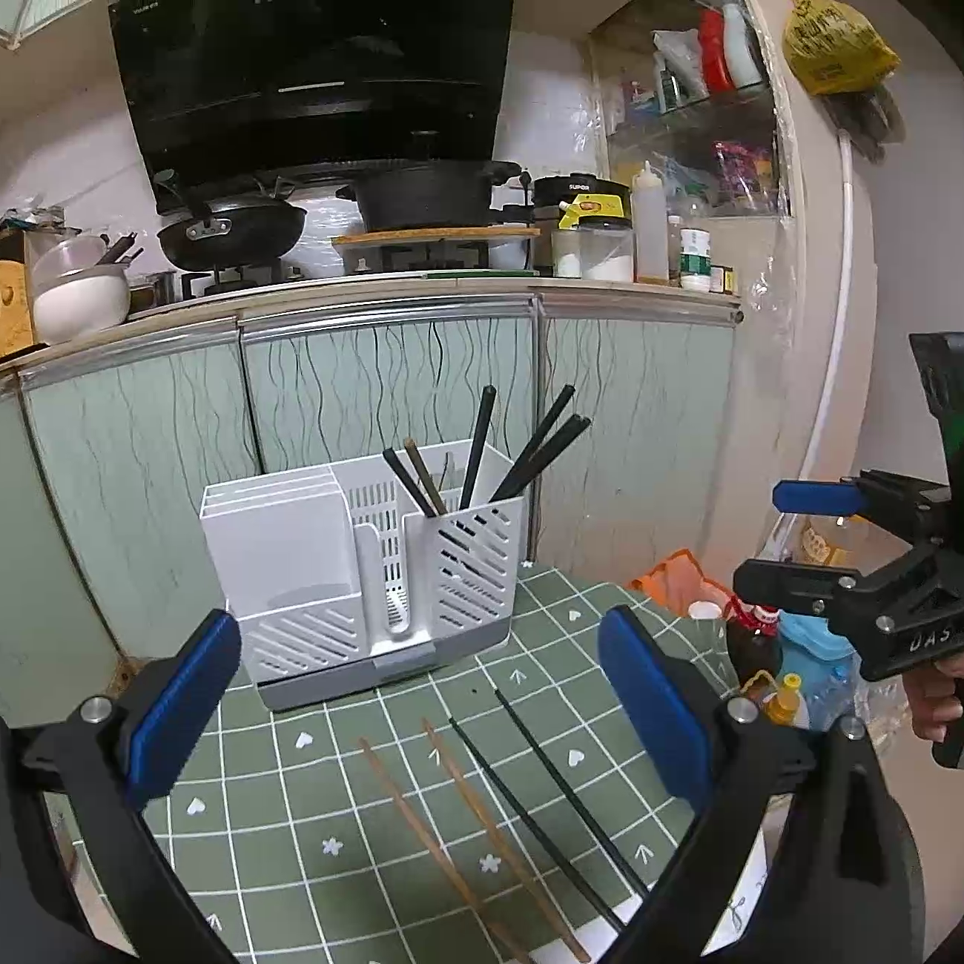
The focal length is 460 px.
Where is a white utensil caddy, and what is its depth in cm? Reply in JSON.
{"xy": [348, 590], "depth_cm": 33.8}
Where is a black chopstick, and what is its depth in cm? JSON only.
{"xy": [546, 842], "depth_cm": 23.4}
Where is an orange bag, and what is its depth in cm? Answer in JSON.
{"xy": [677, 583], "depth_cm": 76.0}
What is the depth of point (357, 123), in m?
0.828
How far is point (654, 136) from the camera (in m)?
0.766
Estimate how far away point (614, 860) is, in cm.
21.2
